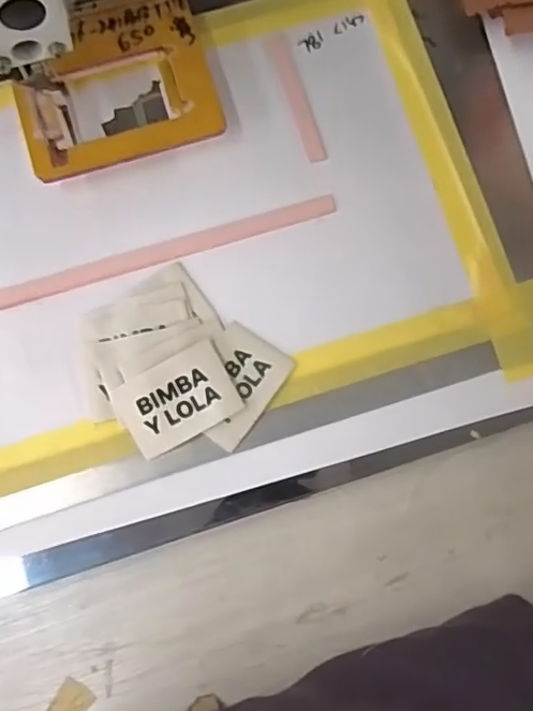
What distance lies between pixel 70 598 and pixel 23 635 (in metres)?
0.030

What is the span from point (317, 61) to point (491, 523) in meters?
0.279

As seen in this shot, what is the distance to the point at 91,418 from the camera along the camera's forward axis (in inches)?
12.34

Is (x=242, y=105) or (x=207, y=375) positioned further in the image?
(x=242, y=105)

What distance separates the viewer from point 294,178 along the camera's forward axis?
1.126 ft

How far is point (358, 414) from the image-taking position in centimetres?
31.8

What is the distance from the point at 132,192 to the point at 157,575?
21.0 centimetres

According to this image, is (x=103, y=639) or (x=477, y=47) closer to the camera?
(x=103, y=639)

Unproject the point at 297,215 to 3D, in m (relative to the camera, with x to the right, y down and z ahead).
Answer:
(0.017, -0.078, 0.334)

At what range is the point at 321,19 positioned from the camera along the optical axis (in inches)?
14.19

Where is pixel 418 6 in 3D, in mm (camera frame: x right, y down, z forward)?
(91, -209, 362)

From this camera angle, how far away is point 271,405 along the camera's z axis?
31.6 centimetres

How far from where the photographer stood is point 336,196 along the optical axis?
0.341m

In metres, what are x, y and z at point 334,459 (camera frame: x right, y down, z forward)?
(0.035, 0.053, 0.316)

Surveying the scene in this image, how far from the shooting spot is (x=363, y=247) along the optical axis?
33.6cm

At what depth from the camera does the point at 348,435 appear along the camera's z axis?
317 millimetres

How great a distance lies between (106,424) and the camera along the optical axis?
12.34 inches

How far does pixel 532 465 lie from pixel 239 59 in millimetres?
283

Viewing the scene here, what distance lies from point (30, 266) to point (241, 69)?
166mm

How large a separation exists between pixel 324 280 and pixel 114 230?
12.0 centimetres
